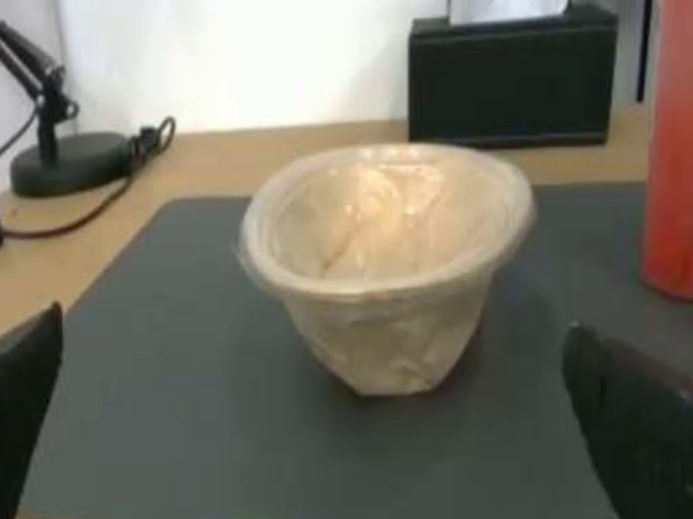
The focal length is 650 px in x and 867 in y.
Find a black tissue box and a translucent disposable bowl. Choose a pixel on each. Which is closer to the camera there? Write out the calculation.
Black tissue box: pixel (509, 82), depth ~ 65.3 cm
Translucent disposable bowl: pixel (379, 242), depth ~ 41.3 cm
Depths: 41.3 < 65.3
Answer: translucent disposable bowl
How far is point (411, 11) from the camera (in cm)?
79.3
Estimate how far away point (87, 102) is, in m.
0.928
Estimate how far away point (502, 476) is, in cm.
29.5
